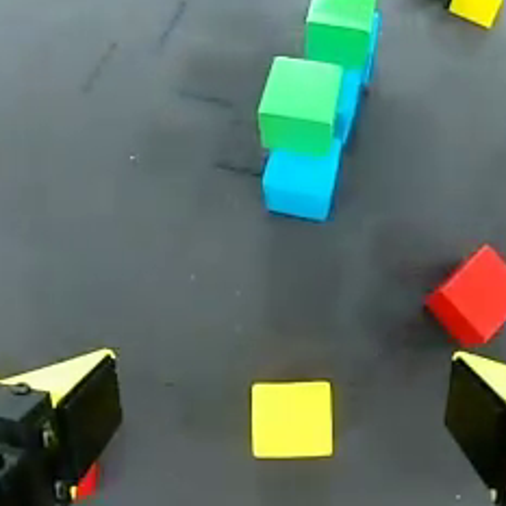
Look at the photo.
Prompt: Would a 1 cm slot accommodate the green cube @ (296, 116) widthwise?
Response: no

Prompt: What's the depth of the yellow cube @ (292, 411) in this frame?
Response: 16.2 cm from the camera.

